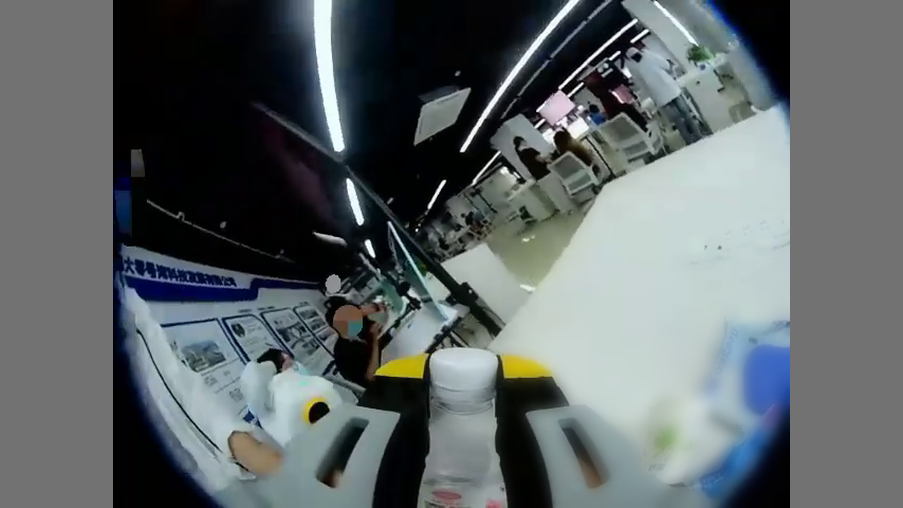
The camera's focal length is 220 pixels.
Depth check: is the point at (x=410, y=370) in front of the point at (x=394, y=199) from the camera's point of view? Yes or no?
yes

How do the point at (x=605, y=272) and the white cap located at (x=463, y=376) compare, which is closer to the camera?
white cap located at (x=463, y=376)

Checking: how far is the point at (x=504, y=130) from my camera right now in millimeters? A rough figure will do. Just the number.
5277

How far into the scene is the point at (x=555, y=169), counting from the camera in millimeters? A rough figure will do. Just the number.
2514

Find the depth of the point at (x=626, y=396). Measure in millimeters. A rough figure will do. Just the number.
185

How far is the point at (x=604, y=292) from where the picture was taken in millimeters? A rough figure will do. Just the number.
389

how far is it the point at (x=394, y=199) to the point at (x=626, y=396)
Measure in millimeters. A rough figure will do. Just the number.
5328

